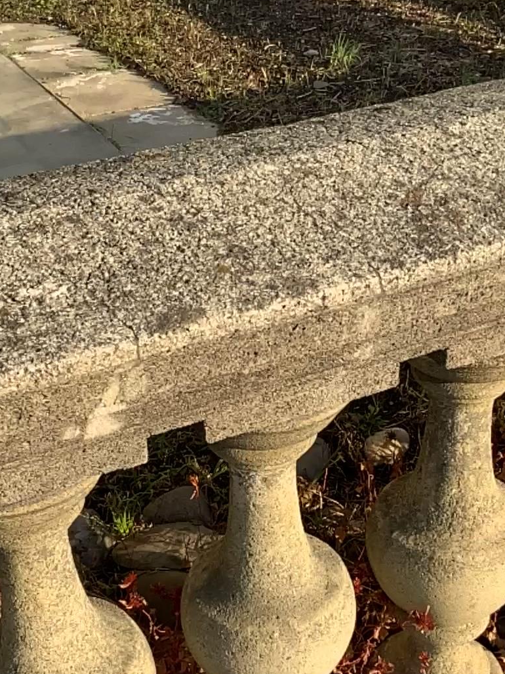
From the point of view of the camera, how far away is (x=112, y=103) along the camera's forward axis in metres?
3.88

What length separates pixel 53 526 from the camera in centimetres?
95

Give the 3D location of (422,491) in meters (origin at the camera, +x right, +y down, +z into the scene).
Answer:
(0.20, 0.18, 1.23)

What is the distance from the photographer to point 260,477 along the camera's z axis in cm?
107

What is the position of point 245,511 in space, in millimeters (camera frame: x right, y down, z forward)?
(-8, 184, 1093)

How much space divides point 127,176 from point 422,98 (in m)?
0.35

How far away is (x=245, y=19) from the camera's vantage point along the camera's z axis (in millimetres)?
4761

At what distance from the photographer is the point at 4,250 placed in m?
0.81

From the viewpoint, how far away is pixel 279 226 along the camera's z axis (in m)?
0.85

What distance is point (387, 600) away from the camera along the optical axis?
1274 mm

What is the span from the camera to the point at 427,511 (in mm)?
1223

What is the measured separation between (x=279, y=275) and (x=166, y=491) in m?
1.05

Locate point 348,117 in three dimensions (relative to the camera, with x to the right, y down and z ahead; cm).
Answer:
(9, -21, 103)

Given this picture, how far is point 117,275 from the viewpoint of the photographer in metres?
0.79
